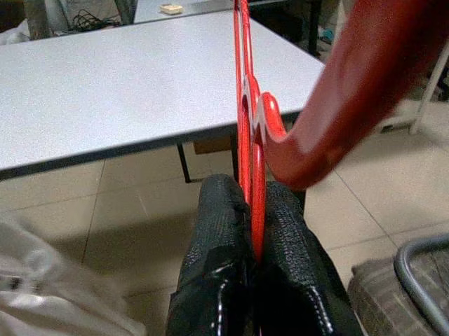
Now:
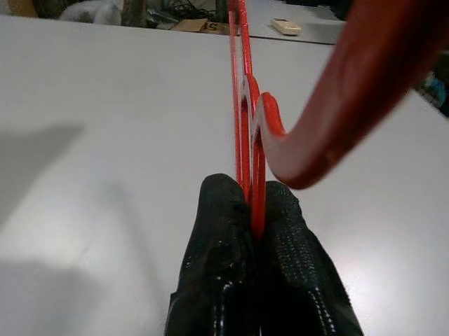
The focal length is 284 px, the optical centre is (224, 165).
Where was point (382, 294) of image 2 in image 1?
[212, 95]
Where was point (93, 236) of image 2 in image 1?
[60, 118]
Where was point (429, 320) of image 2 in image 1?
[231, 96]
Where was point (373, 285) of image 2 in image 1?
[208, 94]
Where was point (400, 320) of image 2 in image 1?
[218, 99]
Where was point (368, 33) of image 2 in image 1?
on the gripper
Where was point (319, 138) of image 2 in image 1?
on the gripper
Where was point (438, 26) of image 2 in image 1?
on the gripper
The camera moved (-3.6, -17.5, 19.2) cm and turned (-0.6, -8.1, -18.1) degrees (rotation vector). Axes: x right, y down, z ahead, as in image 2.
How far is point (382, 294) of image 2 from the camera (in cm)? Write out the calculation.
Match in image 1: (212, 95)
Lens distortion: small
Corrected for the turn = (212, 95) rotated by (0.6, 8.1, 18.1) degrees = (275, 97)
Parallax in y = 97 − 294 = -197 px
Pixels from centre = 97 − 165 = -68 px
Depth = (focal length × move down − pixels from centre × move ahead) ÷ parallax = (284 × (-17.5) − (-68) × 19.2) ÷ (-197) = (-4970 − (-1305.6)) ÷ (-197) = -3664.4 ÷ (-197) = 18.6 cm
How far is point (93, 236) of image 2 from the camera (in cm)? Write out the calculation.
Match in image 1: (60, 118)
Lens distortion: small
Corrected for the turn = (60, 118) rotated by (0.6, 8.1, 18.1) degrees = (130, 78)
Parallax in y = 78 − 236 = -158 px
Pixels from centre = 78 − 165 = -87 px
Depth = (focal length × move down − pixels from centre × move ahead) ÷ parallax = (284 × (-17.5) − (-87) × 19.2) ÷ (-158) = (-4970 − (-1670.4)) ÷ (-158) = -3299.6 ÷ (-158) = 20.9 cm
